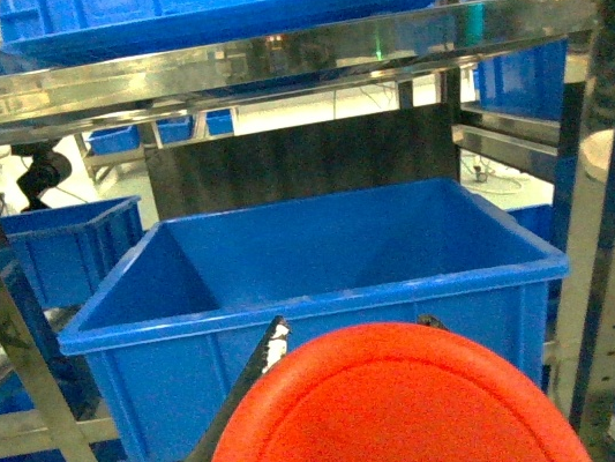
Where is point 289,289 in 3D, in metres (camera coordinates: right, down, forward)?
(-0.030, 0.096, 0.774)

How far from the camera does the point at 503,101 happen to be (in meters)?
1.04

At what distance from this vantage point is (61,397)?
0.56 metres

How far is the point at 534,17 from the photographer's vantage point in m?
0.40

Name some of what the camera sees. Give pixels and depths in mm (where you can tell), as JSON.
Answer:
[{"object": "red button", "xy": [400, 415], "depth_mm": 86}, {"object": "large blue bin", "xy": [314, 276]}]

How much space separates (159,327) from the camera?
407mm

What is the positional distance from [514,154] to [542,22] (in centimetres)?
45.5

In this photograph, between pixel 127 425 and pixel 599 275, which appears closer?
pixel 127 425

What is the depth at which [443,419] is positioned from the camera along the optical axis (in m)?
0.08

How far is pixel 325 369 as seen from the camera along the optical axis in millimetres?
89

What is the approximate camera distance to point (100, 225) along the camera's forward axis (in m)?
0.98

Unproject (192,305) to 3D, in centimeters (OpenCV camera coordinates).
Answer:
(-18.4, 11.9, 75.1)

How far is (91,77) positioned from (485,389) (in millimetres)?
401

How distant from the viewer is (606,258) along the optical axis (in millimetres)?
597

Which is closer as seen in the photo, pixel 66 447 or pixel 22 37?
pixel 22 37

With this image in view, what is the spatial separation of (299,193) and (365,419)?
0.67m
